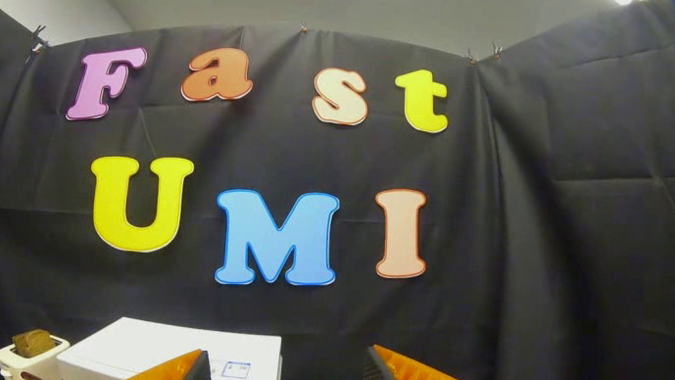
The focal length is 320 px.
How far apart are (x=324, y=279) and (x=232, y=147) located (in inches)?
20.60

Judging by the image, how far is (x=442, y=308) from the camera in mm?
929

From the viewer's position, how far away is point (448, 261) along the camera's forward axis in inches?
38.07

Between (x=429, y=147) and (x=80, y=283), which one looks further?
(x=429, y=147)

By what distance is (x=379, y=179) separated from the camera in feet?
3.21

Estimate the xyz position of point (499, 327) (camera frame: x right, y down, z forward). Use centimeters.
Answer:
(53.7, 46.6, 81.7)

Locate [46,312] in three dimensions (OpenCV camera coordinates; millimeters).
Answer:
(-931, 430, 609)

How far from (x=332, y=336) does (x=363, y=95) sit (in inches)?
34.96

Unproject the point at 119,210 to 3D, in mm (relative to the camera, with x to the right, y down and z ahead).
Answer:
(-640, 52, 764)

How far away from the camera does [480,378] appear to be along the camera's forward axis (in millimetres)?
881

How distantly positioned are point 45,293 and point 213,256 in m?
0.63

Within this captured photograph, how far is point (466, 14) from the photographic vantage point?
1.83m

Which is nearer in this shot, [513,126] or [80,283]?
[80,283]

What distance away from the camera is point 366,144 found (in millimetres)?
996

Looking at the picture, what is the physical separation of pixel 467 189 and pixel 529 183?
23.7 cm

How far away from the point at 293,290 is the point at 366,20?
2.18 meters

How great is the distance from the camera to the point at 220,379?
0.40m

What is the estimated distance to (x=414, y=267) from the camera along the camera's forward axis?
0.94m

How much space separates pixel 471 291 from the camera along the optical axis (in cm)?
95.7

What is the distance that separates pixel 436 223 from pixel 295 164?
1.633 feet

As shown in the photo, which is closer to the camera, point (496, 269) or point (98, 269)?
point (98, 269)
